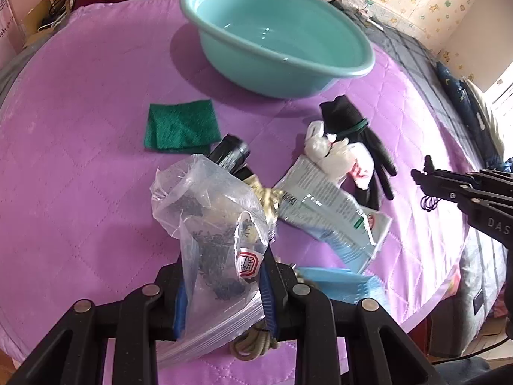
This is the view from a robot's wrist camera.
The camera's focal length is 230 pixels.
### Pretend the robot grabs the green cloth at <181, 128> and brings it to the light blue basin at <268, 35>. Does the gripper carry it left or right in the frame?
Right

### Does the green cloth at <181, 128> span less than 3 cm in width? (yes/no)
No

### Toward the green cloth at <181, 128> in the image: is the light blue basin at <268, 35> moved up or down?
Down

